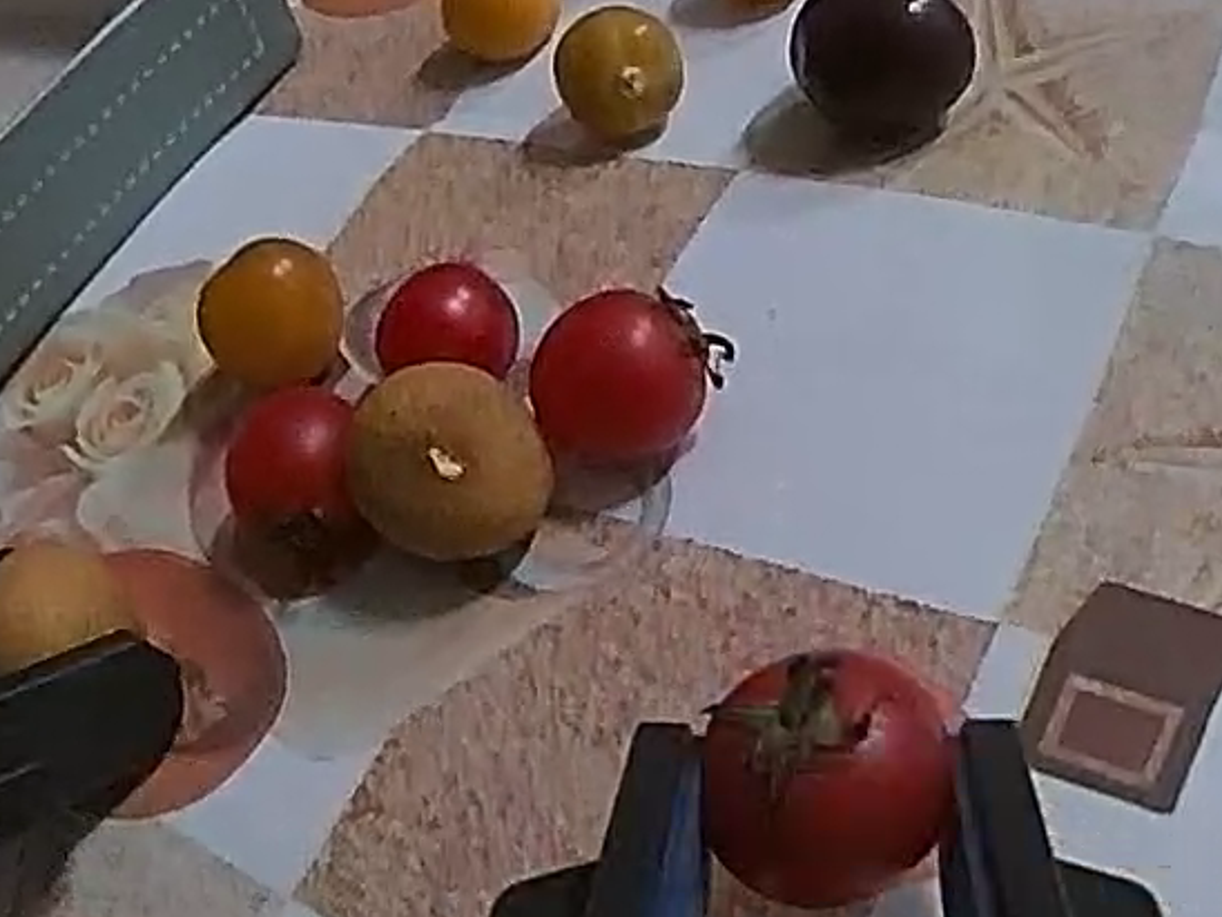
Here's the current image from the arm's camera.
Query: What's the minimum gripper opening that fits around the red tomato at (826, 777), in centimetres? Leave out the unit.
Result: 2.0
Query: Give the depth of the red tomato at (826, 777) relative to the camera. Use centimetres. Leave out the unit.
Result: 10.3
